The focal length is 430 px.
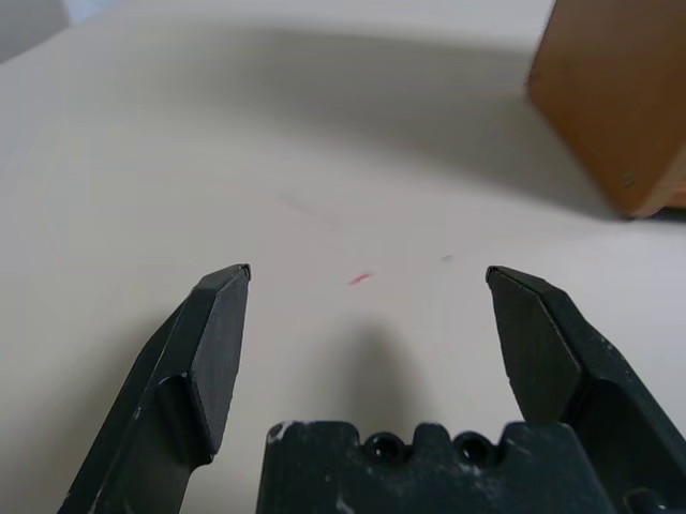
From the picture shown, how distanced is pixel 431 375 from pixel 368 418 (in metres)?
0.025

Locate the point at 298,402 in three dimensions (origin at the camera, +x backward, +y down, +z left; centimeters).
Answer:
(-12.5, 4.3, 1.3)

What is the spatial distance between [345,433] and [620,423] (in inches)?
1.70

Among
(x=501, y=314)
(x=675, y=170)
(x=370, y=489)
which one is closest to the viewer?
(x=370, y=489)

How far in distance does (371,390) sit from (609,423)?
7.3 centimetres

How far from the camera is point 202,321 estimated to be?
0.076m

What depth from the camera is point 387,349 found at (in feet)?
0.462

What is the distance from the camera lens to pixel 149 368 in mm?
68

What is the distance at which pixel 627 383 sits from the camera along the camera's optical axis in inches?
2.58

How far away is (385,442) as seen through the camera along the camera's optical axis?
6.3 cm

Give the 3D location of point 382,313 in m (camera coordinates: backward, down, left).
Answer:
(-0.151, 0.019, -0.014)

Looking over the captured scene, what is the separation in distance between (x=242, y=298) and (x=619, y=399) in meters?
0.078

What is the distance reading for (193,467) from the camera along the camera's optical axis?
0.245ft

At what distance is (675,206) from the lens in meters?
0.193

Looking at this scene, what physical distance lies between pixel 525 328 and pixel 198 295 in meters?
0.068

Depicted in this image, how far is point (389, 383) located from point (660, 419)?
7.9 centimetres

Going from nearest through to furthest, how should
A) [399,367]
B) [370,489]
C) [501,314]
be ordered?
[370,489]
[501,314]
[399,367]

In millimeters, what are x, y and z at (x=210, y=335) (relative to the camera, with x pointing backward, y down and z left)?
(-77, 14, 24)

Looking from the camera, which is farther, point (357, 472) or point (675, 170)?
point (675, 170)

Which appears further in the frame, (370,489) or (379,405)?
(379,405)

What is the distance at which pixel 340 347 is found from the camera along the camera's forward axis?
14.0cm

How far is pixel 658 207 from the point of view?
19.0 centimetres

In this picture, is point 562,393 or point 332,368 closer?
point 562,393
